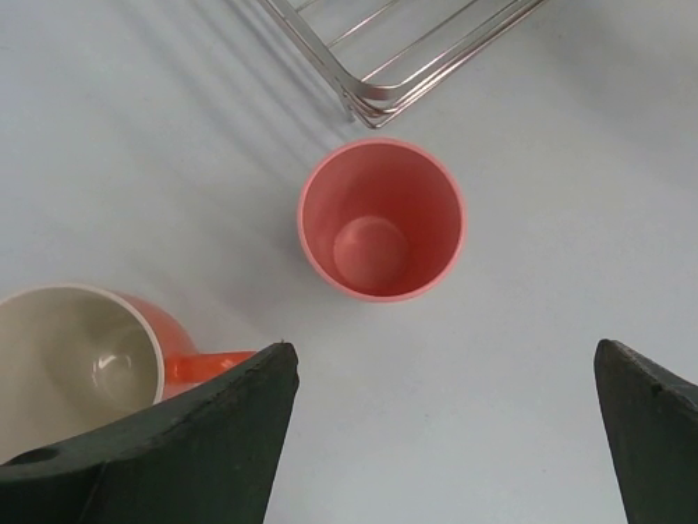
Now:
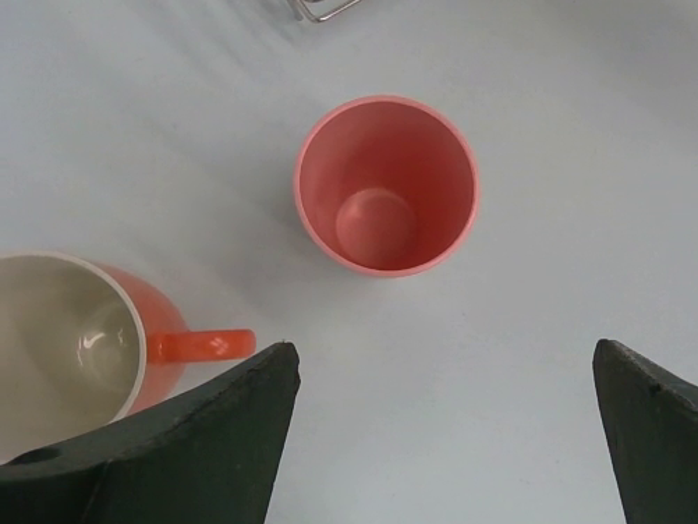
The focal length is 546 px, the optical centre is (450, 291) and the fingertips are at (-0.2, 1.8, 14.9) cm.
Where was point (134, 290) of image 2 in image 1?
[151, 316]
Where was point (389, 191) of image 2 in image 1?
[383, 219]
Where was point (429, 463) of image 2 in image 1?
[421, 472]
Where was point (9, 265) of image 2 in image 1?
[33, 297]
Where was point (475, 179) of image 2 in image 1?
[462, 210]
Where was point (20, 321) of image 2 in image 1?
[40, 347]
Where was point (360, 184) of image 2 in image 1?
[356, 213]
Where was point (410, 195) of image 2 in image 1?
[402, 224]
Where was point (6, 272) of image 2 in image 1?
[30, 303]
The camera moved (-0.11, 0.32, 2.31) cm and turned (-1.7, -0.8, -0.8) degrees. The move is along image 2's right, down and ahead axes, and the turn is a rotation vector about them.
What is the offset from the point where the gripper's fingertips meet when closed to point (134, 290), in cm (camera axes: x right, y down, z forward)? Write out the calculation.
Match in image 1: (151, 316)
Lens distortion: small
With the camera's turn undone = (151, 316) rotated by (1.7, 0.8, 0.8) degrees = (161, 296)
Shift in x = 161 - 134 = 27 px
Pixels from centre = 161 - 450 = -289 px
Depth = (focal length * move right - pixels from centre * move ahead) / shift = (546 * (-0.11) - (-289) * 2.31) / 27 = (-60.06 - (-667.59)) / 27 = 607.53 / 27 = 22.5 cm
Right of the camera: about -13.2 cm
Down from the camera: about 0.0 cm
Offset = (right, down, depth) - fingertips = (-13.2, 0.0, 22.5) - (-0.2, 1.8, 14.9) = (-13.0, -1.8, 7.6) cm
Between the fingers? no
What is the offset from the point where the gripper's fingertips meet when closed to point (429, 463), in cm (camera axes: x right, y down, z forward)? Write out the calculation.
Match in image 1: (421, 472)
Lens distortion: small
With the camera's turn undone = (421, 472) rotated by (1.7, 0.8, 0.8) degrees = (426, 454)
Shift in y = 454 - 463 = -9 px, too small to triangulate
Estimated depth: about 32.9 cm
Right of the camera = (x - centre x) * depth / focal length = (429 - 450) * 32.9 / 546 = -1.3 cm
Down from the camera = (y - centre y) * depth / focal length = (463 - 291) * 32.9 / 546 = 10.4 cm
Offset = (right, down, depth) - fingertips = (-1.3, 10.4, 32.9) - (-0.2, 1.8, 14.9) = (-1.1, 8.6, 18.0) cm
Between the fingers? no
